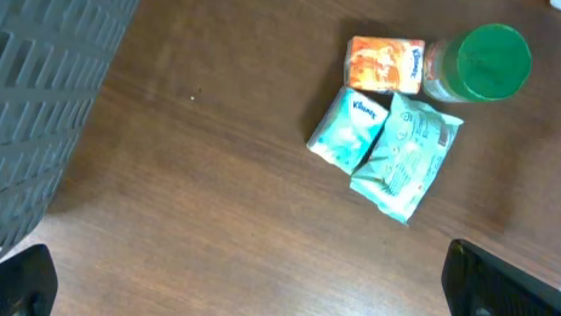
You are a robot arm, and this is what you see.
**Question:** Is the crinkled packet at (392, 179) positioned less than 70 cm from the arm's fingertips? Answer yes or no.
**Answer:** yes

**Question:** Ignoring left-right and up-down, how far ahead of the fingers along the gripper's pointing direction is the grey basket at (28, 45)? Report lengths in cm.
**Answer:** 13.6

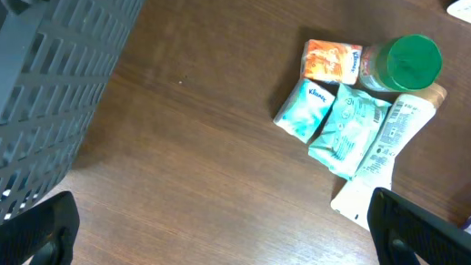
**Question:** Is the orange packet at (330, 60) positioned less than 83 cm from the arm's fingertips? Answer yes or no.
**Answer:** yes

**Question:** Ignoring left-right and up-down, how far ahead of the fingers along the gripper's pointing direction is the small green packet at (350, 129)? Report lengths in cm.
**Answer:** 25.8

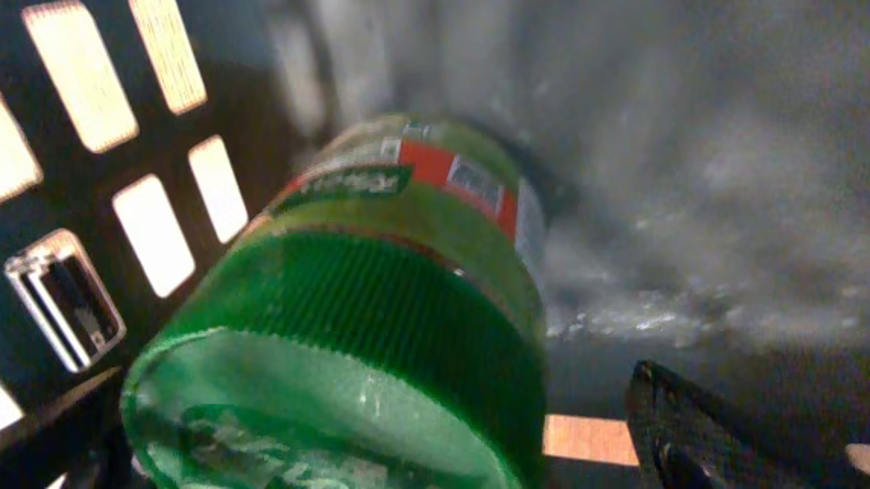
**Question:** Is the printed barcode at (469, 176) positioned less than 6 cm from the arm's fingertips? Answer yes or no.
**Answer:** yes

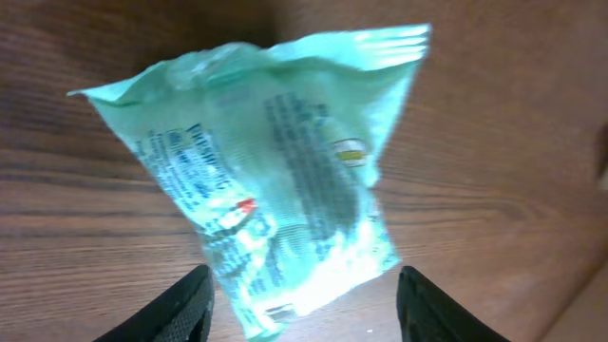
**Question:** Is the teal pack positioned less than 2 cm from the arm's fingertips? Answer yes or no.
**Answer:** no

